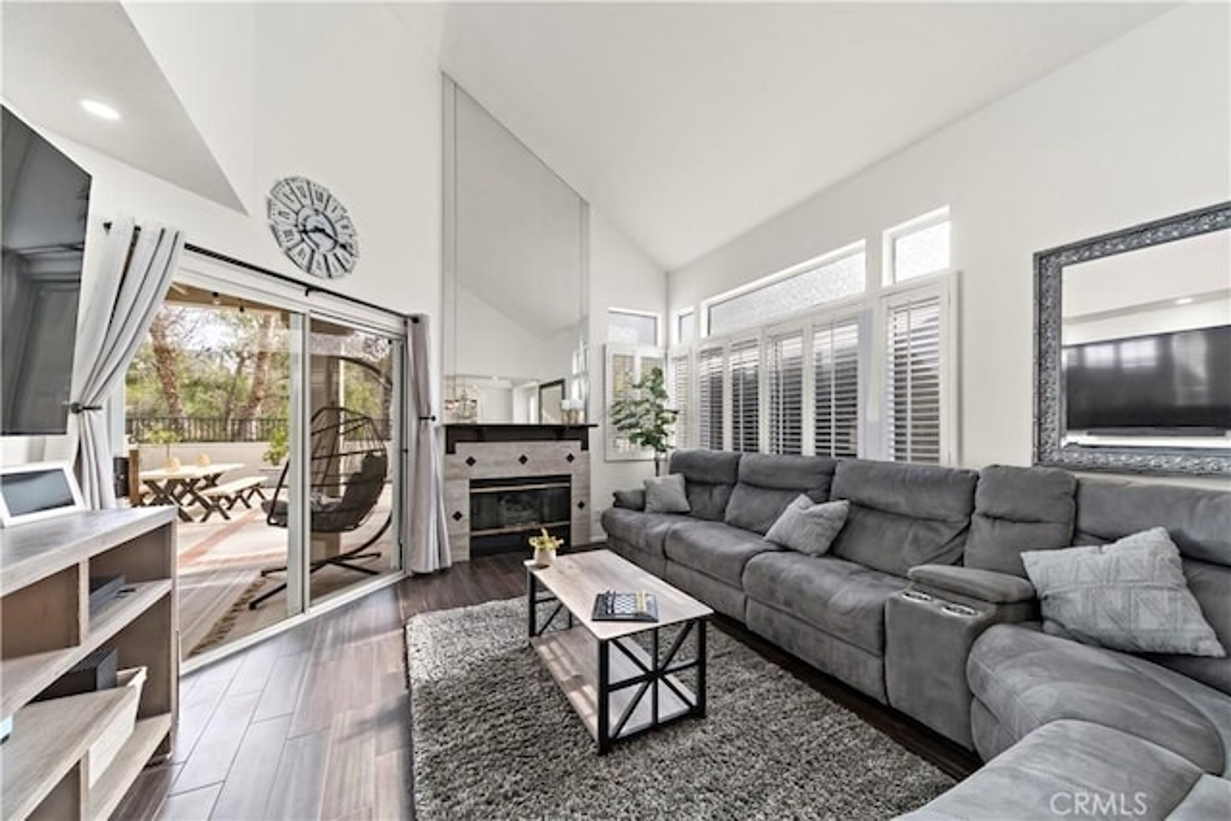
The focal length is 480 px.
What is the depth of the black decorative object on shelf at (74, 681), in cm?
148.3
